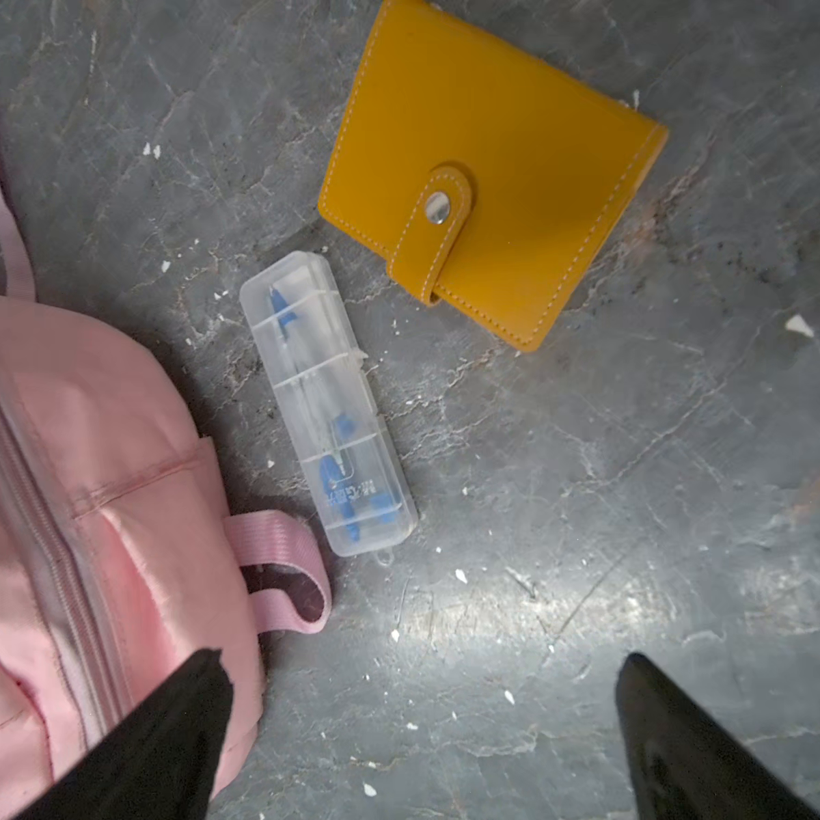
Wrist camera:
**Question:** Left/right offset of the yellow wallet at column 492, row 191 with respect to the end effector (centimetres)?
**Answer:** 2.6 right

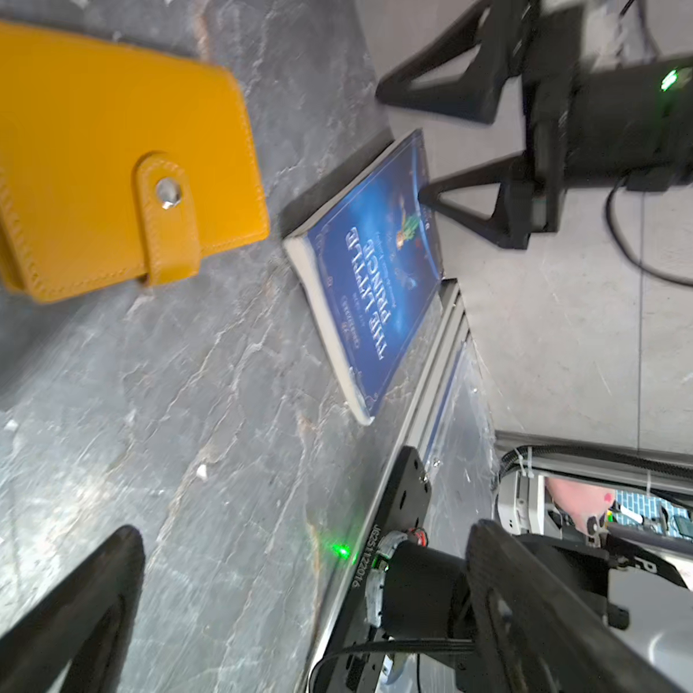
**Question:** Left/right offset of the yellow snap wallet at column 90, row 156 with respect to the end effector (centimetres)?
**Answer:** 7.1 left

